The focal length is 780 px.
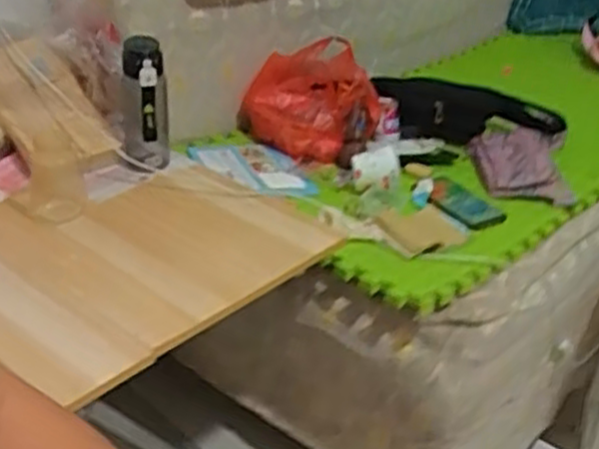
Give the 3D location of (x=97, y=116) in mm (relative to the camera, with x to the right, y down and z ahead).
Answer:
(-352, -189, 1348)

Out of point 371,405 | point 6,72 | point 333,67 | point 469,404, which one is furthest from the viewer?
point 333,67

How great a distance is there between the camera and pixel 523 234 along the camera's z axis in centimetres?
127.6

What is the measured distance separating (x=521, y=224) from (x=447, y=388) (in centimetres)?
36.0

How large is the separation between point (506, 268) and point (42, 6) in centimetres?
88.0

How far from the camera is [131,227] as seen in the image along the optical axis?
1.14 meters

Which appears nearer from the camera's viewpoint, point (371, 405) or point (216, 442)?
point (371, 405)

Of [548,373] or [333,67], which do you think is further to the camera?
[333,67]

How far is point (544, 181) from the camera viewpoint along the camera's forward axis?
1325mm

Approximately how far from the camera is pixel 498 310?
1.10 meters

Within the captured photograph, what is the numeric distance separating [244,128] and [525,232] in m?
0.62

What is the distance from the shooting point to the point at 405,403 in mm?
1133

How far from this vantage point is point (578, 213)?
131.0cm

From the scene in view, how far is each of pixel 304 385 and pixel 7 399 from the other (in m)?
0.98

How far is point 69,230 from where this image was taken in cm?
114.2

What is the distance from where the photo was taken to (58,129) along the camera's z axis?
1313mm

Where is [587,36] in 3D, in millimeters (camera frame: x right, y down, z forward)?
(741, -484, 1999)

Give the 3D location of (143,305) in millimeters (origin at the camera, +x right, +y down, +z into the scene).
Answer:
(-193, 101, 958)

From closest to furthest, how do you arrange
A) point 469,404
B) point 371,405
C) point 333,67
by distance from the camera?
1. point 469,404
2. point 371,405
3. point 333,67

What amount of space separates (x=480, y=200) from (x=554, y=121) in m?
0.28

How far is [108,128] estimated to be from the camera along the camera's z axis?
133.1 cm

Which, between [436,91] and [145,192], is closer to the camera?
[145,192]

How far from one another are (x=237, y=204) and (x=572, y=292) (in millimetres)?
555
